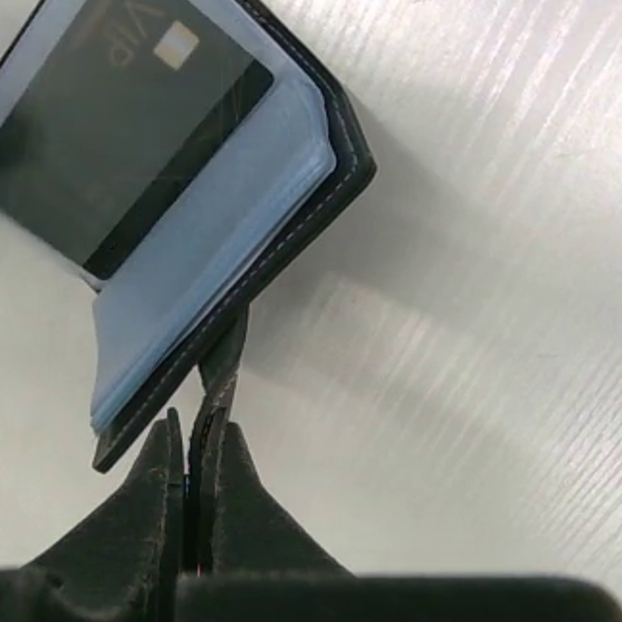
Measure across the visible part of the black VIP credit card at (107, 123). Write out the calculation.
Physical size ≈ 8.8 cm
Endpoints: (23, 224), (200, 14)
Apparent size = √((200 - 23)² + (224 - 14)²) = 275 px
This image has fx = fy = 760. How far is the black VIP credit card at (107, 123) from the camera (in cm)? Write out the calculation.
Distance from the camera = focal length · physical size / apparent size = 760 · 8.8 / 275 = 24.3 cm
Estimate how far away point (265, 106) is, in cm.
20.3
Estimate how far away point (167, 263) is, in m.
0.20
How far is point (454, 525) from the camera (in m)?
0.23
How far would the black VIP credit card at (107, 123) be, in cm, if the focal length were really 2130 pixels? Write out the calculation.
Distance from the camera = focal length · physical size / apparent size = 2130 · 8.8 / 275 = 68.2 cm
